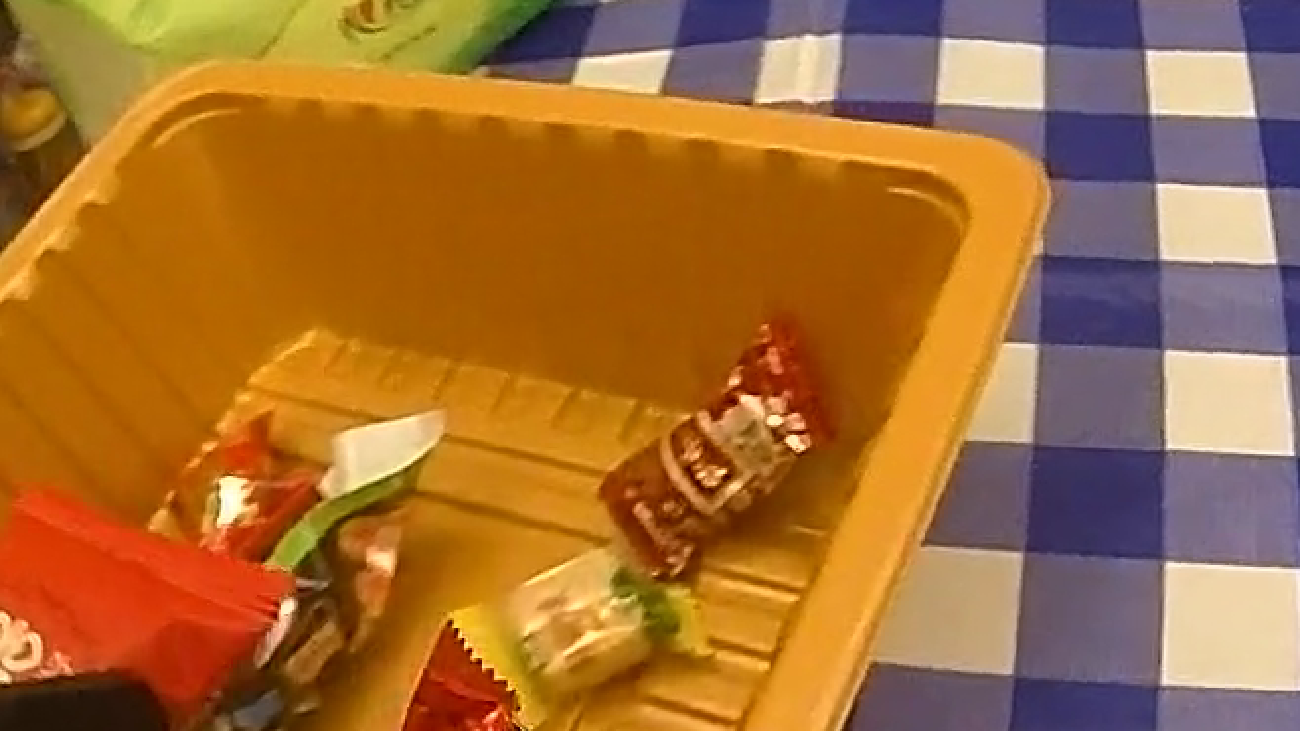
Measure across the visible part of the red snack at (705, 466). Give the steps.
Real size ~ 5.1 cm
Endpoints: (626, 542), (811, 367)
Size in the image = sqrt((811 - 626)**2 + (542 - 367)**2) = 255 px
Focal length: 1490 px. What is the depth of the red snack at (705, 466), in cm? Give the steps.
Depth = focal length * real size / size in the image = 1490 * 5.1 / 255 = 29.8 cm
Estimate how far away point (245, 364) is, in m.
0.363
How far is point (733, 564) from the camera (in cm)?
28.9
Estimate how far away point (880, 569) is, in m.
0.204
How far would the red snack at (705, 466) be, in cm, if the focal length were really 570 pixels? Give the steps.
Depth = focal length * real size / size in the image = 570 * 5.1 / 255 = 11.4 cm
